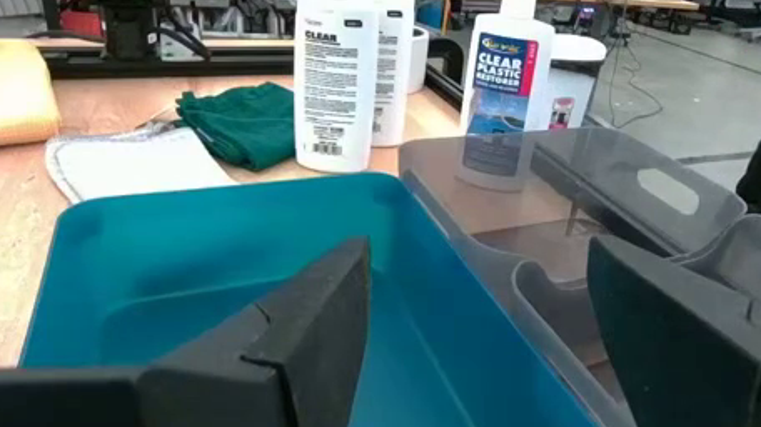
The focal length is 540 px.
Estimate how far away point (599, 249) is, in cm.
10.0
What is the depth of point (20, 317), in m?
0.288
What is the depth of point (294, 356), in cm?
6.1
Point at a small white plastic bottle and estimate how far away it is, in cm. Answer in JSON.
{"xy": [506, 72], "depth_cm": 44.5}
